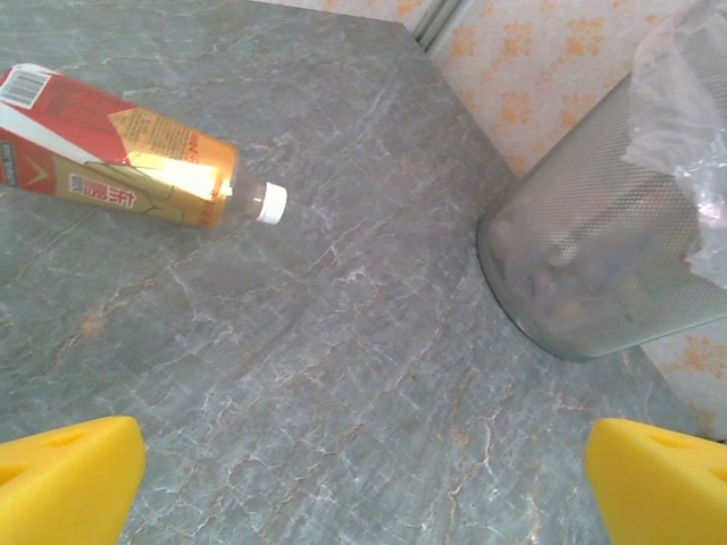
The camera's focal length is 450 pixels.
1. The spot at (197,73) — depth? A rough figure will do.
43 cm.
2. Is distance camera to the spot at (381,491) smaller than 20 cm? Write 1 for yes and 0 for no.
0
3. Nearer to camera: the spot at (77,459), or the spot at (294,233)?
The spot at (77,459).
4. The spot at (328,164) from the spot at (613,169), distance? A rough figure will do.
26 cm.
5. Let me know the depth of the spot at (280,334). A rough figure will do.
33 cm.
